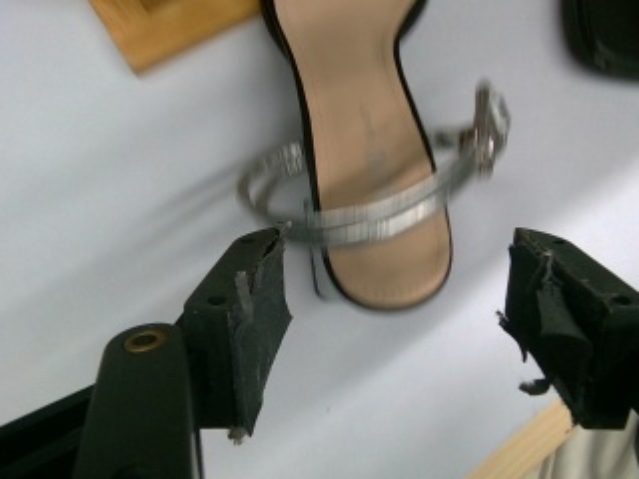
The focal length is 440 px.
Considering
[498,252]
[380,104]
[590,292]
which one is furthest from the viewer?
[498,252]

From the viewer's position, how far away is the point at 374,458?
20.3 cm

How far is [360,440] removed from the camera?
0.668 ft

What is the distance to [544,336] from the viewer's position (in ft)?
0.24

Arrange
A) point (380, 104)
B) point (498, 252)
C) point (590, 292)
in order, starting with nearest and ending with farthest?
1. point (590, 292)
2. point (380, 104)
3. point (498, 252)

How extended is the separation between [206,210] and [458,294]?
131 mm

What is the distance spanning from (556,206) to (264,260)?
0.20 m

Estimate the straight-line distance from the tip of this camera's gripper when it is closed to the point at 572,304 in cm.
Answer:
4.5

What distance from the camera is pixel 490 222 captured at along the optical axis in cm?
22.2

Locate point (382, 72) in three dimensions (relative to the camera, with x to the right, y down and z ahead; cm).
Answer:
(2.9, -7.6, 19.6)

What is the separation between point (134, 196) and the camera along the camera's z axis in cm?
21.1

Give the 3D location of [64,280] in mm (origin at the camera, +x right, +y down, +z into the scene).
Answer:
(-112, 18, 204)

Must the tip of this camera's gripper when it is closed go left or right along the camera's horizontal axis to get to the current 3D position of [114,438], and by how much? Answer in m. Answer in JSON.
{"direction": "left", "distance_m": 0.044}

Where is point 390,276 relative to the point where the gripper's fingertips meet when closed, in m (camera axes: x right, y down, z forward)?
(0.008, 0.007, 0.062)

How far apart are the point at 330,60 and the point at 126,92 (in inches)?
3.95

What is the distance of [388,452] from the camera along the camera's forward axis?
8.02 inches

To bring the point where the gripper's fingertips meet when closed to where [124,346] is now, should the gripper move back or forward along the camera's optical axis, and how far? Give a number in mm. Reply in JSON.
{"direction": "back", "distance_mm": 44}

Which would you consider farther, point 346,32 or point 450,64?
point 450,64

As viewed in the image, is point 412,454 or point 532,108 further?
point 532,108

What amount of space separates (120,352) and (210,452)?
0.15m

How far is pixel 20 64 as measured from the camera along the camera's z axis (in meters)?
0.21

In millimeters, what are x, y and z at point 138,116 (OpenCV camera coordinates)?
(-86, -59, 216)

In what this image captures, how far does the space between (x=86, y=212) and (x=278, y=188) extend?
0.09m

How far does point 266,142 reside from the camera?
0.719 ft

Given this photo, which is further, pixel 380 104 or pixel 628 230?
pixel 628 230

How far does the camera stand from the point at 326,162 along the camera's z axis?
186 millimetres

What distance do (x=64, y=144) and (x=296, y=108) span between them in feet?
0.36
